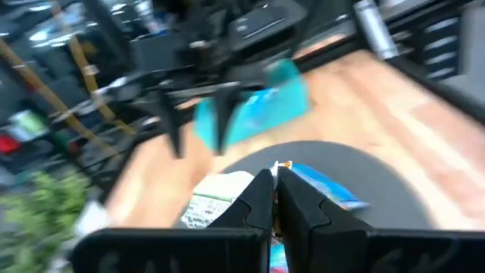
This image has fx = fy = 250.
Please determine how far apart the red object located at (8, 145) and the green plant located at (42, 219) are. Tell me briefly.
They're about 101.3 in apart.
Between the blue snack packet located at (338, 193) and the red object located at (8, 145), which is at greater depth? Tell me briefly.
Looks like the red object.
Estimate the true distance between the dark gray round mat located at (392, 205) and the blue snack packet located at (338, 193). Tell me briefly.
Approximately 2.5 in.
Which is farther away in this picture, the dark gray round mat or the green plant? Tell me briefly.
The green plant sits farther back.
